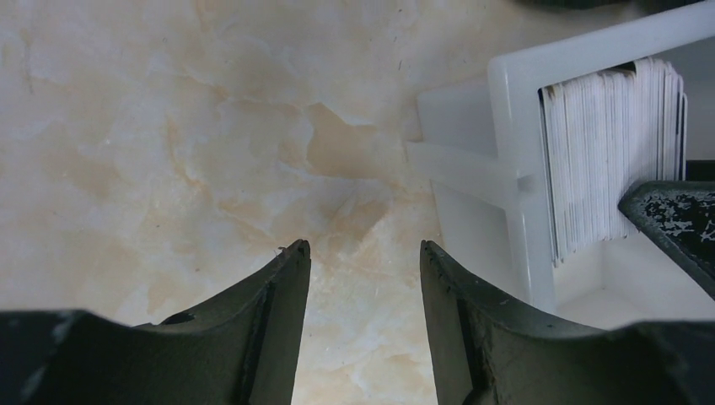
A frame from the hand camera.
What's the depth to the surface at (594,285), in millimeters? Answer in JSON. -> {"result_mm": 226}
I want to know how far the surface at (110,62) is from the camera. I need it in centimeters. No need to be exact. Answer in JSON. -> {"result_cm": 13}
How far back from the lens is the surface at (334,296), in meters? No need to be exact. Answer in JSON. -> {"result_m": 0.18}
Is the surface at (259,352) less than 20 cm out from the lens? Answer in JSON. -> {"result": true}
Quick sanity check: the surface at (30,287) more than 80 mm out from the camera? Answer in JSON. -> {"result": true}
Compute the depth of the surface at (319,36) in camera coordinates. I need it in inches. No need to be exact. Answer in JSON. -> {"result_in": 6}
